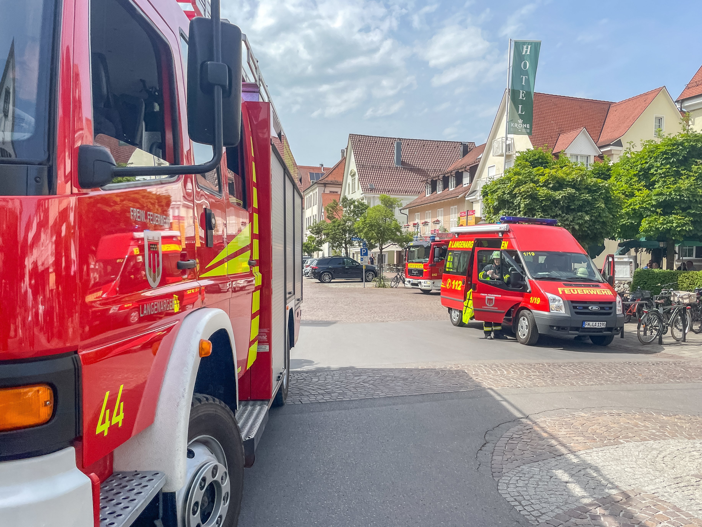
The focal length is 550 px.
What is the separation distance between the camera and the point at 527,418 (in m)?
5.59

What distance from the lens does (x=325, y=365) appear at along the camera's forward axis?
27.3 feet

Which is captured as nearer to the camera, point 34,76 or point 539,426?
point 34,76

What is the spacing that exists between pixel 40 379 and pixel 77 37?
1060 mm

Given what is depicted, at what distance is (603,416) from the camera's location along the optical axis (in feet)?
18.5

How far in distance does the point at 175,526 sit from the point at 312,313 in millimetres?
13805

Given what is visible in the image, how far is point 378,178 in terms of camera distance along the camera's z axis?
55.6 meters

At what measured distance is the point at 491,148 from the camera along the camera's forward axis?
120ft

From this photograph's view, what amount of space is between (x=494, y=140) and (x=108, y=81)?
35868mm

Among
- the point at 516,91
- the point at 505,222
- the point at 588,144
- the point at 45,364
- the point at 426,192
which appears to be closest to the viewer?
the point at 45,364

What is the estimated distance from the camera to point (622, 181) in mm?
19953

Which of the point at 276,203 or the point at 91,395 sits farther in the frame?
the point at 276,203

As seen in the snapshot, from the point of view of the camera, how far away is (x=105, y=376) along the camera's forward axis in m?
1.77

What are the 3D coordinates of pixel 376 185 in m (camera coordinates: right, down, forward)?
(2.51, -7.71, 54.81)

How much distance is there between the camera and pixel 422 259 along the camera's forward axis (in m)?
26.6

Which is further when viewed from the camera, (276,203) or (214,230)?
(276,203)

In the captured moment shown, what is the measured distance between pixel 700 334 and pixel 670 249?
880 cm

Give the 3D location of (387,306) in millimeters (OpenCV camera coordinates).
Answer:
(1233, 1457, 18484)

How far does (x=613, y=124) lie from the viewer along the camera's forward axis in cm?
3562

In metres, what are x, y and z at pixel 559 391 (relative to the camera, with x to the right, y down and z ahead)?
(2.56, 1.57, 6.78)

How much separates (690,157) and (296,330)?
1767 centimetres

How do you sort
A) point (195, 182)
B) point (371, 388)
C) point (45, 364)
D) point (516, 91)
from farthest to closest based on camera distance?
point (516, 91) → point (371, 388) → point (195, 182) → point (45, 364)

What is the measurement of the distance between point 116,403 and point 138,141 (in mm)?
1024
